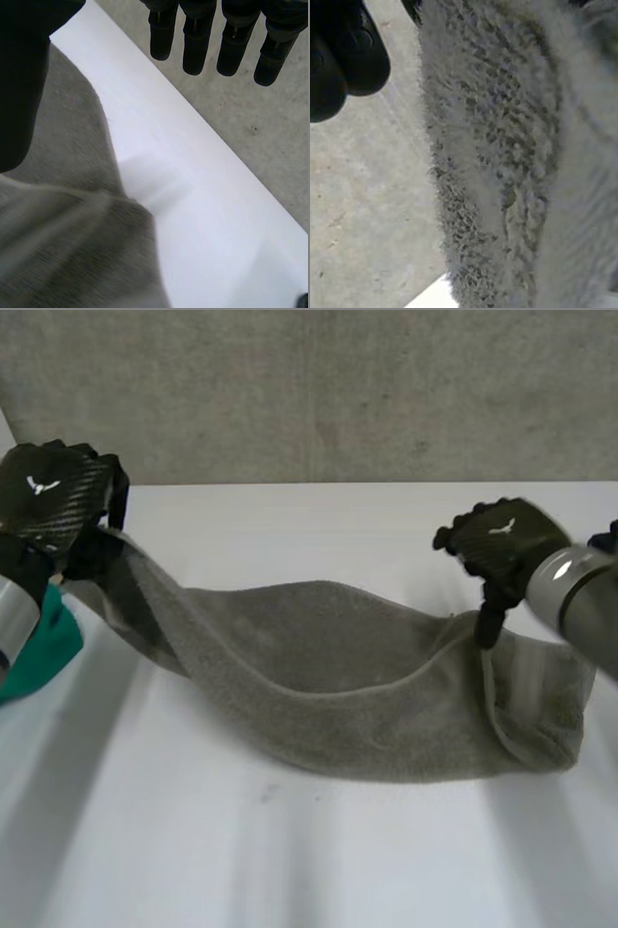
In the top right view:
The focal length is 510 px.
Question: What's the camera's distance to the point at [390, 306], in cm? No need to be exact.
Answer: About 66 centimeters.

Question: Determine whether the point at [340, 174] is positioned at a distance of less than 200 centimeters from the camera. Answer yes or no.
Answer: Yes.

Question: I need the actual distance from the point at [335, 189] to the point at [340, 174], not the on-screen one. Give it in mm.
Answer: About 21 millimeters.

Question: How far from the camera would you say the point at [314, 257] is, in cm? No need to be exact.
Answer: About 62 centimeters.

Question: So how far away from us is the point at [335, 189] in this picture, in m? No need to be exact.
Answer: About 0.64 meters.

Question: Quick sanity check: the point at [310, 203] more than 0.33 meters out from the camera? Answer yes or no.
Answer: Yes.

